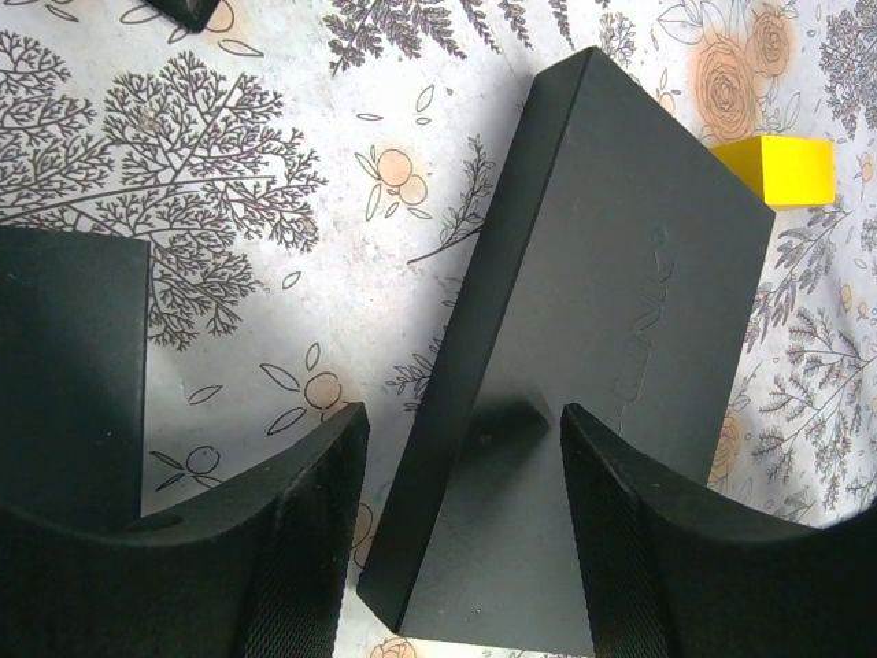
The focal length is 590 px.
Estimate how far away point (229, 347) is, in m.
0.14
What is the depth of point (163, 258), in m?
0.13
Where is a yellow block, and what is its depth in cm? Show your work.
Position in the image: (784, 165)
Edges: (772, 136), (772, 207)
Size in the image = 207 - 136 = 71 px
Actual size: about 2.5 cm
Distance from the camera = focal length * actual size / size in the image = 590 * 2.5 / 71 = 20.8 cm
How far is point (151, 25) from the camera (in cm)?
12.4
